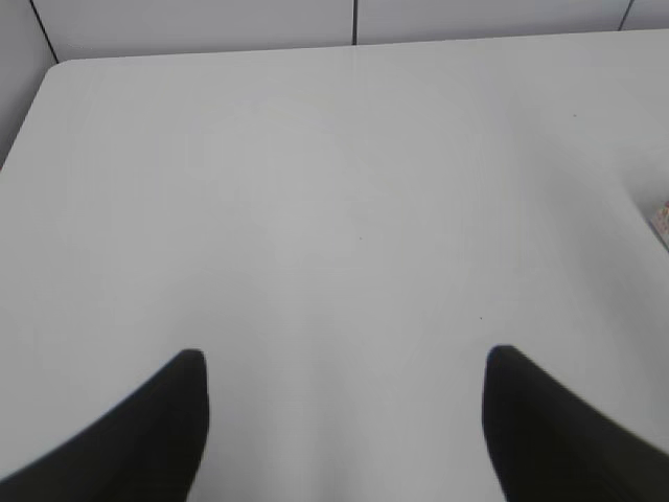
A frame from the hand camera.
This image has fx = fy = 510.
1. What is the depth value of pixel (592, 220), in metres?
roughly 0.484 metres
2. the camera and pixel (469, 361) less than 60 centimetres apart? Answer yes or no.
yes
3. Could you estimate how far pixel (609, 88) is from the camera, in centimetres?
roughly 63.2 centimetres
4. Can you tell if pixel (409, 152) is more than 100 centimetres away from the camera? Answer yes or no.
no
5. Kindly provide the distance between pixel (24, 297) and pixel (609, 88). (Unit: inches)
roughly 26.2 inches
